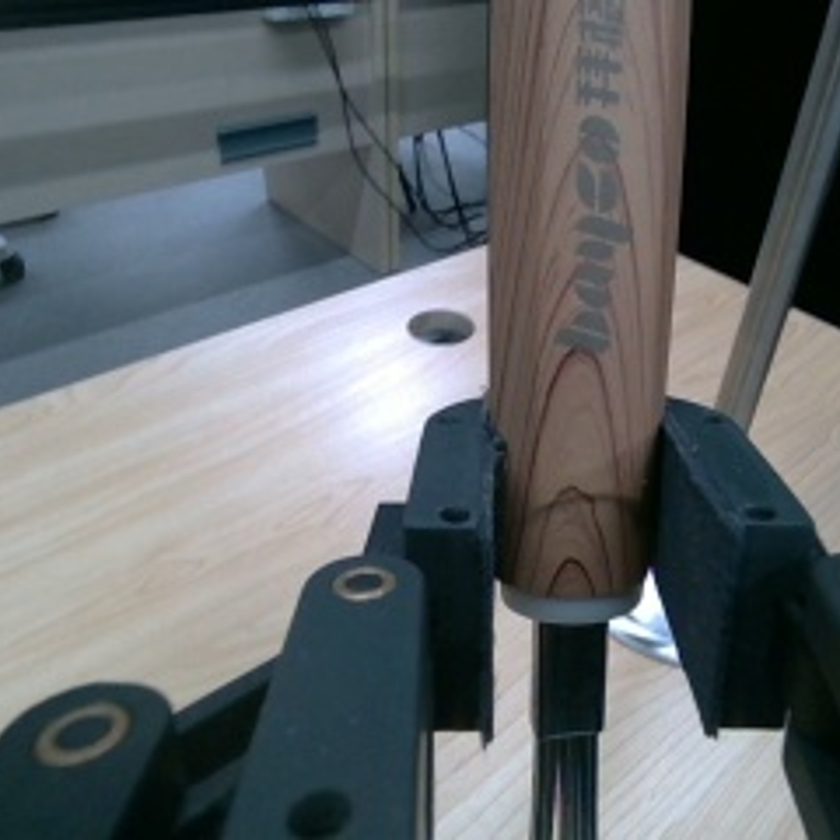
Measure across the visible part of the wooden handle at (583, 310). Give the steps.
Physical span ≈ 2.2 cm
Edge pixels: (492, 310), (671, 311)
Span in pixels = √((671 - 492)² + (311 - 310)²) = 179 px
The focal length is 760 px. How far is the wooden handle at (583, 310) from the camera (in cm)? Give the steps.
Depth = focal length × physical span / span in pixels = 760 × 2.2 / 179 = 9.3 cm
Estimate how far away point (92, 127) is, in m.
1.256
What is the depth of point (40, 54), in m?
1.155
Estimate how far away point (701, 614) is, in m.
0.084
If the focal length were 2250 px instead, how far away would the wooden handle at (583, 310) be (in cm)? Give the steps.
Depth = focal length × physical span / span in pixels = 2250 × 2.2 / 179 = 27.7 cm
